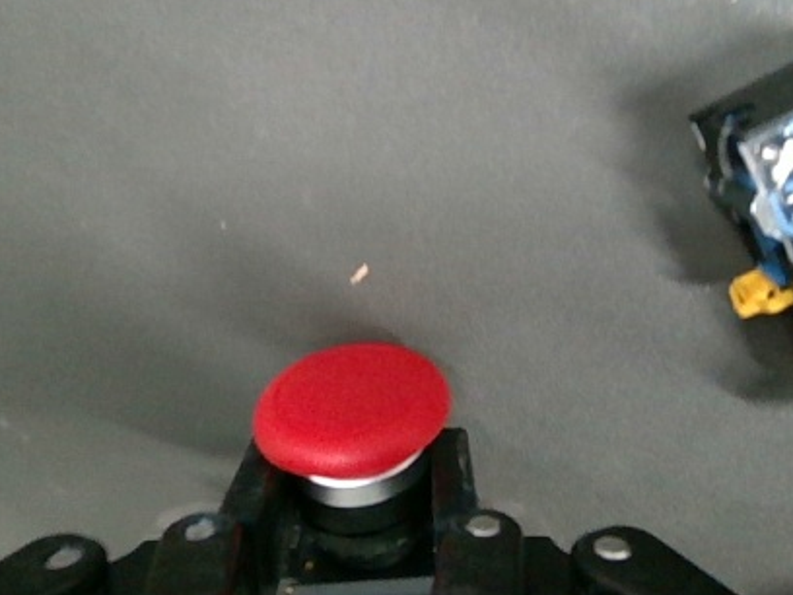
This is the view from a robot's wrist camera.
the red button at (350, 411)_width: 3.6 centimetres
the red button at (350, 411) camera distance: 13.7 centimetres
